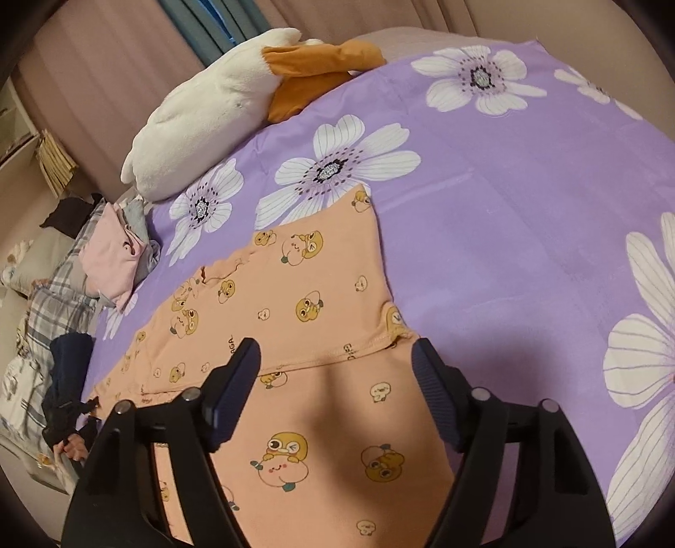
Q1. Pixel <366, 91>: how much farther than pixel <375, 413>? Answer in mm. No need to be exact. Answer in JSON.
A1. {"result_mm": 214}

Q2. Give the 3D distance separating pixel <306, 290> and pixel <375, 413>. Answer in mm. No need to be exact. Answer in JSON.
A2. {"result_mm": 120}

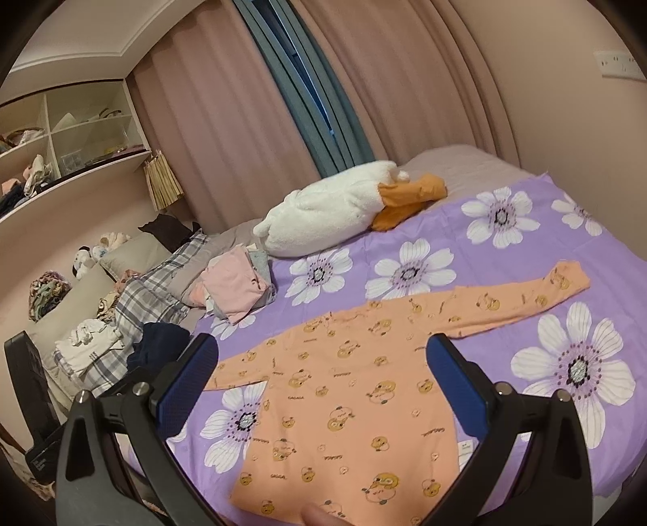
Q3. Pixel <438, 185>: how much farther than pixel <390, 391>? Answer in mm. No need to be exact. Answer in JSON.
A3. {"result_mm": 388}

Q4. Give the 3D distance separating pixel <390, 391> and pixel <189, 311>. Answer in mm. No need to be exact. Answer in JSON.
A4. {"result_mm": 1062}

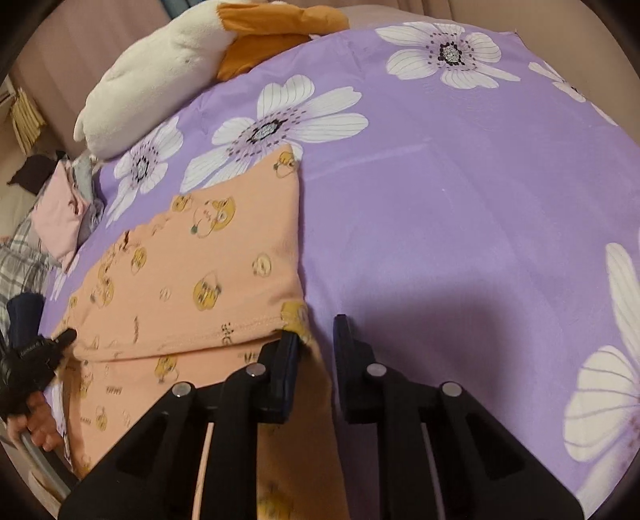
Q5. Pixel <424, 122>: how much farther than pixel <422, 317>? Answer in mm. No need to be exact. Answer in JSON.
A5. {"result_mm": 80}

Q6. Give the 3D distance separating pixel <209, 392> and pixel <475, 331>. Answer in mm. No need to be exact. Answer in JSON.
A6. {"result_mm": 111}

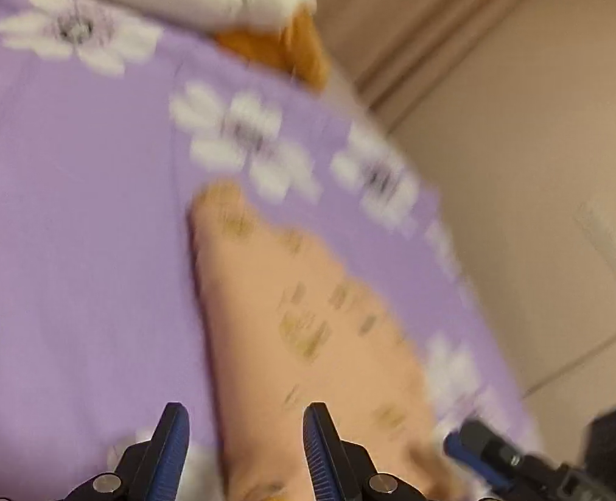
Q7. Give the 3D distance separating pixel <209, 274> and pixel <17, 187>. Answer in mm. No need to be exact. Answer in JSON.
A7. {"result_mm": 142}

